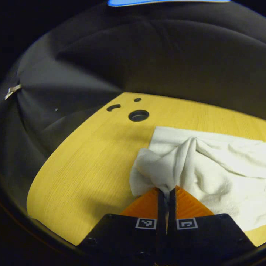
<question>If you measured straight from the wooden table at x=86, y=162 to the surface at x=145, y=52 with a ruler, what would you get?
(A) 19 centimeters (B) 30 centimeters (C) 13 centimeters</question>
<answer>B</answer>
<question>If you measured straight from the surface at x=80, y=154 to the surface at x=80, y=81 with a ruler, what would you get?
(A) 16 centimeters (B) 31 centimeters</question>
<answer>B</answer>
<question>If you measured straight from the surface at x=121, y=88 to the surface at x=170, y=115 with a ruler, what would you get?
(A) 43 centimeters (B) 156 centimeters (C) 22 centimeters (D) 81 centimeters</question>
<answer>C</answer>
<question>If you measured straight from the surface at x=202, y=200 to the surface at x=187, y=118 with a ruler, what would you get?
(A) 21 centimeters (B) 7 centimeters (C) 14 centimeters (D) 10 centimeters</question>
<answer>A</answer>
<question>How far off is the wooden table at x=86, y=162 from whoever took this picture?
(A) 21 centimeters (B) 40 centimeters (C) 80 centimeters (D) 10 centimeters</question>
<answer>A</answer>
